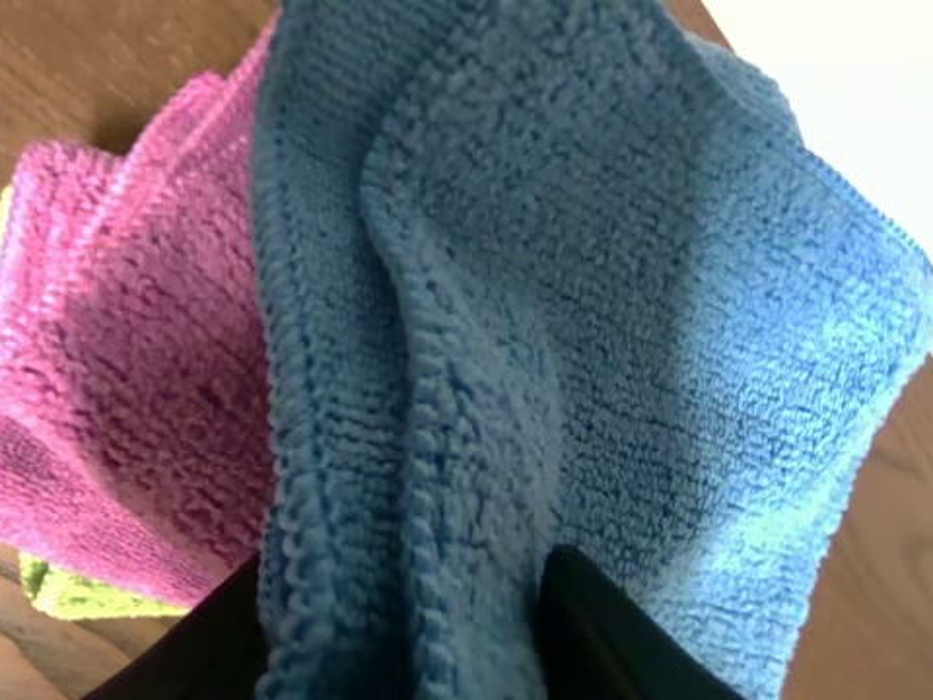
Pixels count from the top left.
**Question:** on the wrist cam picture how far up or down is the purple cloth at <121, 370> from where the fingers aim
[mm]
**Answer:** up: 22

**Question:** 10 millimetres forward along the gripper axis — would that still leave it short of the purple cloth at <121, 370>?
**Answer:** yes

**Question:** How far apart sideways are the gripper tips and the purple cloth at <121, 370>, and in what direction in mm?
**Answer:** left: 49

